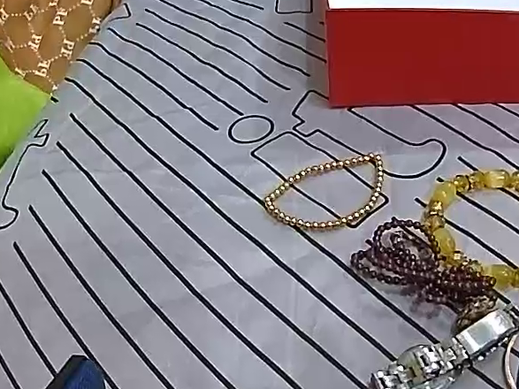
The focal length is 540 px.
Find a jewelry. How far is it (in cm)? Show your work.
Location: (367, 158)
Endpoints: (266, 209), (382, 185)
Size in the image = sqrt((382 - 266)^2 + (209 - 185)^2) = 118 px
Actual size: about 6.1 cm
Distance from the camera = focal length * actual size / size in the image = 540 * 6.1 / 118 = 27.9 cm
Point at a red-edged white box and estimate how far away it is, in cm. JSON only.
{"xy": [401, 11], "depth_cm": 27.1}
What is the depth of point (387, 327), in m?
0.227
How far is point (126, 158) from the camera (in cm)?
30.1
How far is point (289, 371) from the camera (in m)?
0.215
